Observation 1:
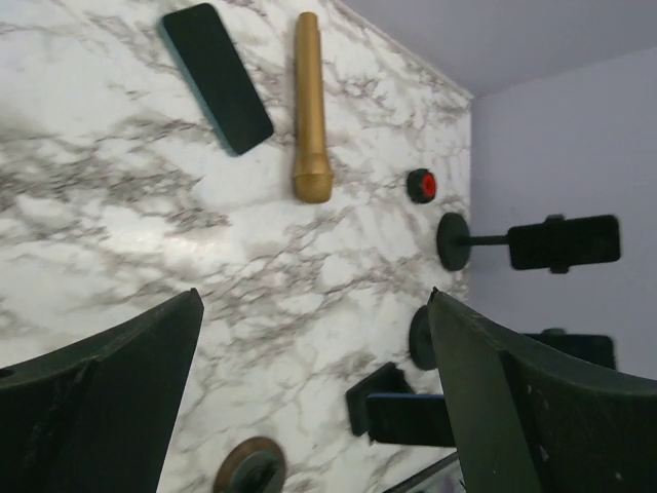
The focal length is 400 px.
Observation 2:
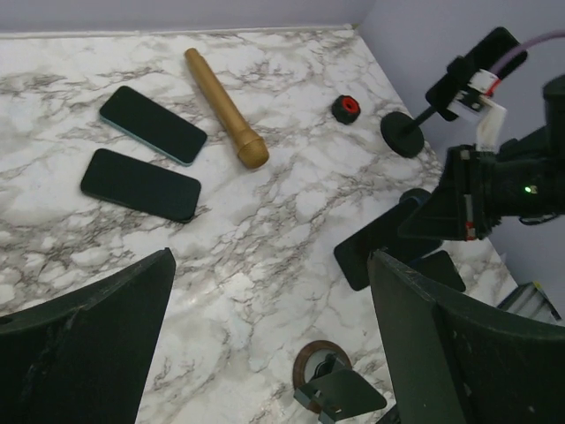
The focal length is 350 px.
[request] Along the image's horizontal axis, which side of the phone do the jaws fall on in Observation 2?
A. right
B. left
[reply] A.
